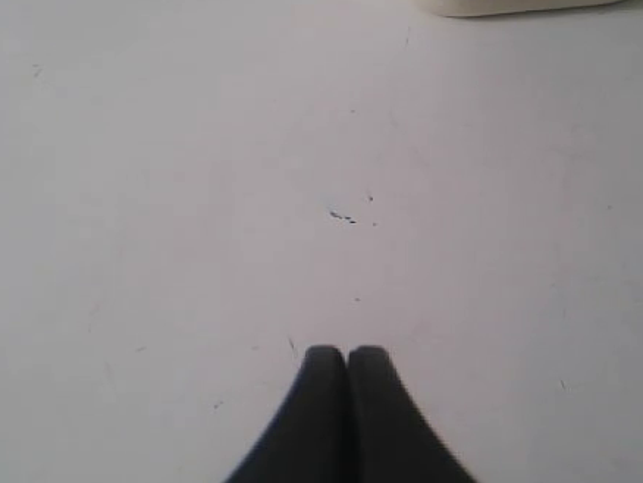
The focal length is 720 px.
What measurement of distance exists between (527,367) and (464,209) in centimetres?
9.2

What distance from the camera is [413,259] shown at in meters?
0.325

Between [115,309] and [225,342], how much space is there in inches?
2.39

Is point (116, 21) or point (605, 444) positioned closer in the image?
point (605, 444)

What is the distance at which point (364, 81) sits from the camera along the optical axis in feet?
1.398

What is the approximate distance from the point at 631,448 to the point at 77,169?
317 millimetres

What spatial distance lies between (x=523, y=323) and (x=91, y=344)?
185 millimetres

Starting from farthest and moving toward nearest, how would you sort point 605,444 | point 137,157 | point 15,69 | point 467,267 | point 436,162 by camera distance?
point 15,69
point 137,157
point 436,162
point 467,267
point 605,444

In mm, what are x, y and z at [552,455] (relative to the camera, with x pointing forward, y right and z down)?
(250, 79, 73)

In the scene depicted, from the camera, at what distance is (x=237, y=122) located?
420 millimetres

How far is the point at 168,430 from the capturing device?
28.4cm

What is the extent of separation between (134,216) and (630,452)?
0.255m

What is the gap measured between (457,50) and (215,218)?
0.182 m

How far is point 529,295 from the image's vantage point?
11.83 inches

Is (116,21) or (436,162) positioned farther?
(116,21)

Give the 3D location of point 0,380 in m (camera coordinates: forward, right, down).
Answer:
(0.318, -0.137, 0.059)

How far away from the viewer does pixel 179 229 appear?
1.199 ft

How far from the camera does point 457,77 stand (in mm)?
413

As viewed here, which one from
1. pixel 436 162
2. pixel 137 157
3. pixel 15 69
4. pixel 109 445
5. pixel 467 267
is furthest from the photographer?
pixel 15 69

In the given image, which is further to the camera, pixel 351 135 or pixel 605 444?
pixel 351 135

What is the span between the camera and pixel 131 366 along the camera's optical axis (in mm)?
309

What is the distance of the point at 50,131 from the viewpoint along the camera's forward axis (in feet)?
1.462

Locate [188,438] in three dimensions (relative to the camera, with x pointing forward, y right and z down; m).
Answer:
(0.280, -0.050, 0.074)
